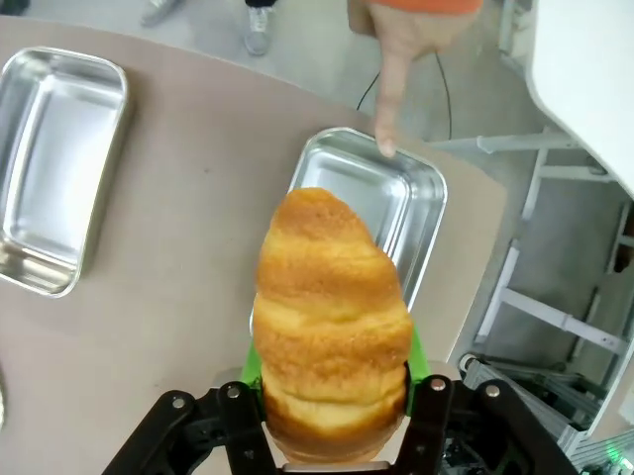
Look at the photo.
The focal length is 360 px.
<question>Quick one: the point at (591, 303) or the point at (536, 166), which is farther out from the camera? Return JSON.</question>
<answer>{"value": "point at (591, 303)"}</answer>
<question>Please report the distance between the lens and the point at (423, 175). (Unit: m) Roughly is fine. Return JSON.</question>
<answer>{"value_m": 0.29}</answer>
<question>how far away is the point at (423, 175) from the point at (22, 280)
(Unit: m) Roughly is fine. Return JSON.</question>
<answer>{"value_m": 0.35}</answer>
<question>Camera-to-point at (232, 156) range in m? Roughly is fine. Return JSON.</question>
<answer>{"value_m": 0.29}</answer>
